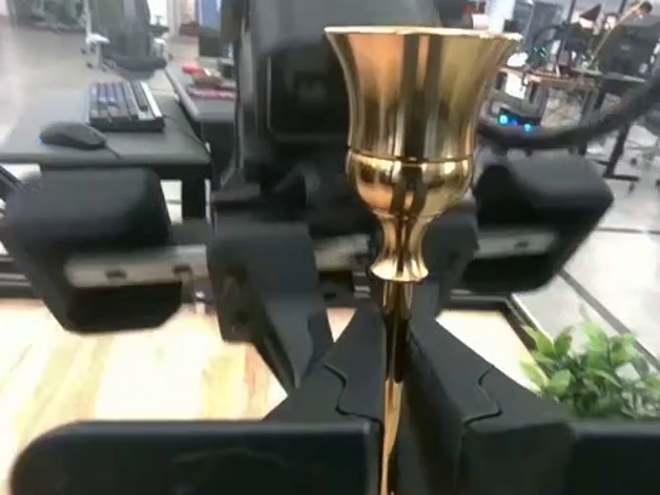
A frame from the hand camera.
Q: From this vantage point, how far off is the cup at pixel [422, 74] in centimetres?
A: About 7.6 centimetres.
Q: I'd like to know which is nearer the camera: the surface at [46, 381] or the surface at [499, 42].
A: The surface at [499, 42].
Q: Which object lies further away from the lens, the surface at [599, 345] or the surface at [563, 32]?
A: The surface at [563, 32].
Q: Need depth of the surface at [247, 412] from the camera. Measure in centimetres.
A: About 44.6 centimetres.
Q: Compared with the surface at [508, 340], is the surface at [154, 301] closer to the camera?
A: Yep.
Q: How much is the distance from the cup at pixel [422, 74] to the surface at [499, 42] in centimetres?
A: About 1.4 centimetres.
